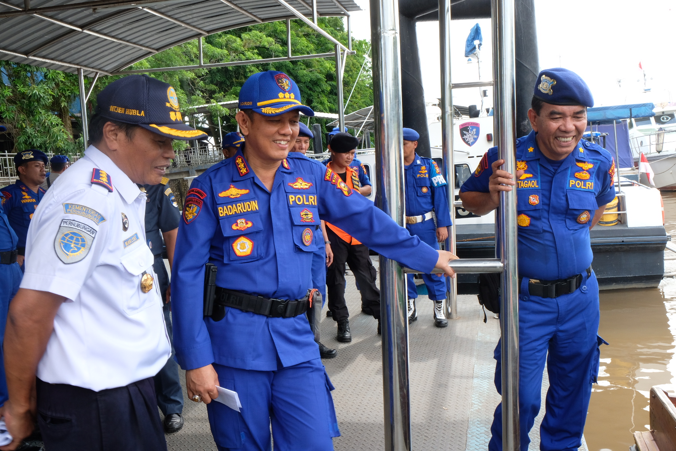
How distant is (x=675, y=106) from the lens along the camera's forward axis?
27.0m

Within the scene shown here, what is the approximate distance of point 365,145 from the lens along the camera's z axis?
14.2m

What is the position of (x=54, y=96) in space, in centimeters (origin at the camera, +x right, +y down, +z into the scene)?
(-863, -391, 1695)

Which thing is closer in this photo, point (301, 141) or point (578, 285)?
point (578, 285)

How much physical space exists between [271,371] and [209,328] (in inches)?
11.6

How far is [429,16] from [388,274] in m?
5.11

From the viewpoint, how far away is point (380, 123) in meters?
1.55

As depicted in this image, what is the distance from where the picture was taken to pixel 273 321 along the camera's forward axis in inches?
83.5

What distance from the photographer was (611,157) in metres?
2.89

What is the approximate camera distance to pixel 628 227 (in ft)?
24.0

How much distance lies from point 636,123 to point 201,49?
81.6 ft

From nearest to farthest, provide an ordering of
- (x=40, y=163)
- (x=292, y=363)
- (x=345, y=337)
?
(x=292, y=363) < (x=345, y=337) < (x=40, y=163)

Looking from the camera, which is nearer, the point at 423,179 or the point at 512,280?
the point at 512,280

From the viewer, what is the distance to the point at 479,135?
30.6ft

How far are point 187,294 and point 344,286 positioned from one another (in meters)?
3.36

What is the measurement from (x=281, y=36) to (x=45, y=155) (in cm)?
1868

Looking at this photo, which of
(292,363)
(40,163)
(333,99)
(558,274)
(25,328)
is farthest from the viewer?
(333,99)

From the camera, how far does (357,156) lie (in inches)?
420

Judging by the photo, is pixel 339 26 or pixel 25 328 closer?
pixel 25 328

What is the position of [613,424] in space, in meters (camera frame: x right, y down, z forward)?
(1.98, 1.43, 4.00)

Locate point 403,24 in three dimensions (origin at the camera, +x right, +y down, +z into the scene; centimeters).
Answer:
(69, -212, 586)

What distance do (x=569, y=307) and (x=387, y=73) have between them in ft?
5.30

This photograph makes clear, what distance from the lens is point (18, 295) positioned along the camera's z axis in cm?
145
